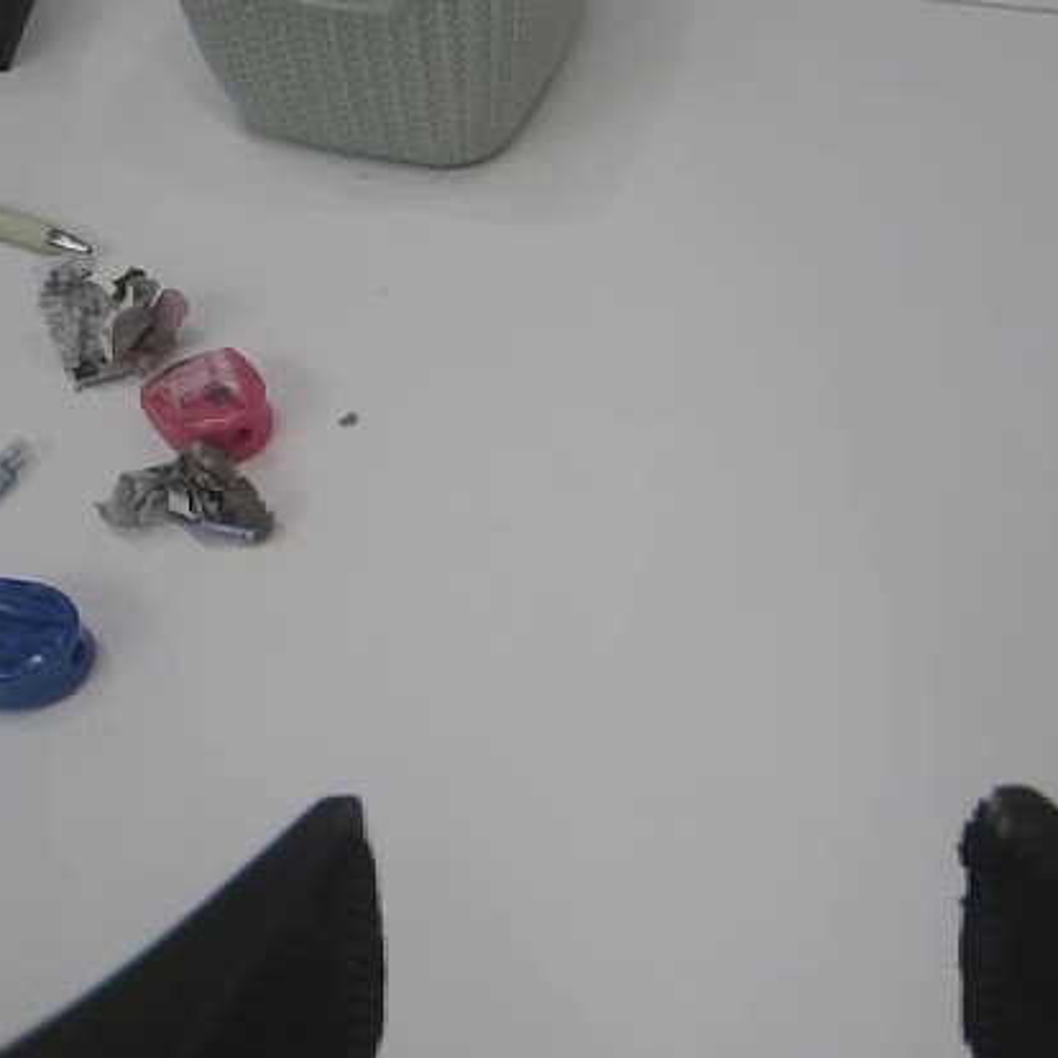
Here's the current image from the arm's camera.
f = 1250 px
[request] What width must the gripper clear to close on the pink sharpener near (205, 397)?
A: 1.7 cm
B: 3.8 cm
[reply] B: 3.8 cm
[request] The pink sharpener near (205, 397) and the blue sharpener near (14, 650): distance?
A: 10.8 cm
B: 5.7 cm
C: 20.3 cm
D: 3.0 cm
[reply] A: 10.8 cm
